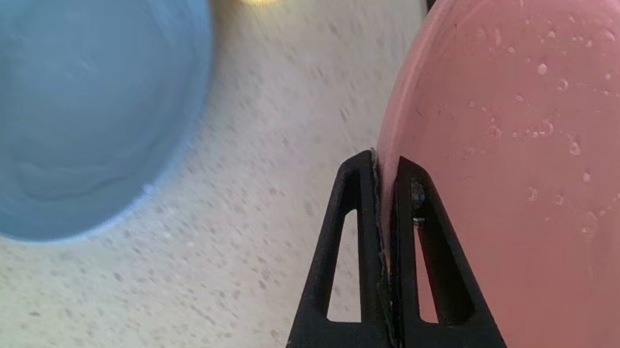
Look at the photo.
Locate the wet salmon-pink plate and estimate the distance from the camera (cm).
Answer:
(568,179), 18.0 cm
Give a pixel on the grey-blue plate, and its distance along the optical axis in cm.
Answer:
(61,77), 31.1 cm
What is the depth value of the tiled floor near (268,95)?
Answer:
I can't tell, because I don't see any tiled floor.
